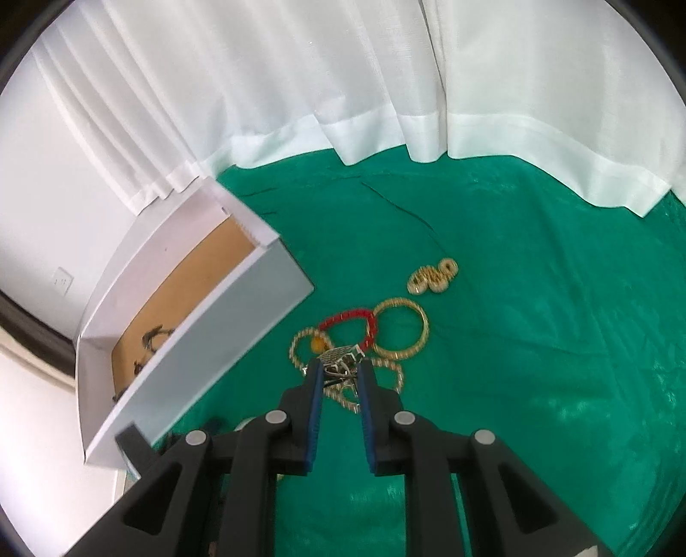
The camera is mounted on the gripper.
What's farther from the viewpoint: the surface at (549, 258) or the silvery earring at (340, 358)?
[A] the silvery earring at (340, 358)
[B] the surface at (549, 258)
Answer:
B
Depth to the bench at (535, 342), please.
[A] 206mm
[B] 99mm
[C] 48mm
Answer:
A
Estimate the distance from the camera to the surface at (124, 351).
[A] 211mm
[B] 417mm
Answer:
B
Please compute the straight-line distance between the surface at (206, 449) and the silvery earring at (340, 358).
[A] 155mm
[B] 91mm
Answer:
B
